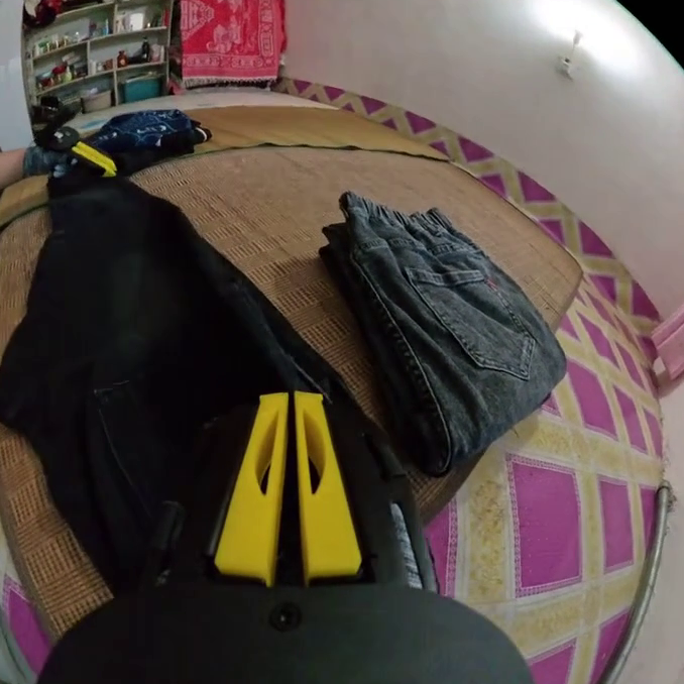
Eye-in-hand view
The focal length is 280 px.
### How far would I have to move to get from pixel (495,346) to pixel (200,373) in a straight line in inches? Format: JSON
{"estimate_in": 14.9}

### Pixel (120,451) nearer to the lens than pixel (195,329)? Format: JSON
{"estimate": true}

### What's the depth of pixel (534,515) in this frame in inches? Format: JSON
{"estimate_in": 12.6}

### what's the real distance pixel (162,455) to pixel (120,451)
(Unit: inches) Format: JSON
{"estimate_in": 1.8}

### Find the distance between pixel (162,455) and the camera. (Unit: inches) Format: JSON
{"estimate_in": 8.8}

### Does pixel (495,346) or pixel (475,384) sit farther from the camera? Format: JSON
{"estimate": "pixel (495,346)"}

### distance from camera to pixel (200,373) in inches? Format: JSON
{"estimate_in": 11.5}

